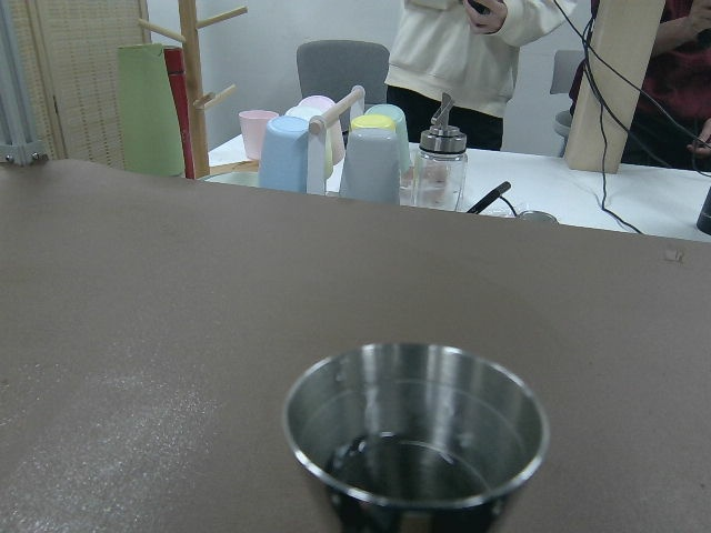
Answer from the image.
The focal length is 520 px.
Input: Identify whichever of the spot at <261, 253> and the spot at <78, 314> lies farther from the camera.
[A] the spot at <261, 253>
[B] the spot at <78, 314>
Output: [A]
Input: Estimate how far from the lens the spot at <271, 330> is.
[A] 21.6 cm
[B] 54.2 cm
[C] 34.2 cm
Output: [C]
Input: Tell me how far into the scene the spot at <377, 277> sits, measured from the camera.
[A] 41.3 cm
[B] 63.1 cm
Output: [A]
Input: The spot at <536, 376> closer than 10 cm to the lens?
[A] Yes
[B] No
Output: [B]
Input: Give me the range from the camera to the spot at <216, 375>.
[A] 136.1 cm
[B] 63.9 cm
[C] 30.0 cm
Output: [C]
Input: If I'm looking through this camera, how far away is the spot at <113, 420>?
[A] 26.6 cm
[B] 110.5 cm
[C] 54.2 cm
Output: [A]
Input: If you measured straight from the spot at <271, 330> to the spot at <216, 375> with a ruler, what would you get?
[A] 10.9 cm
[B] 1.3 cm
[C] 5.4 cm
[D] 2.7 cm
Output: [C]
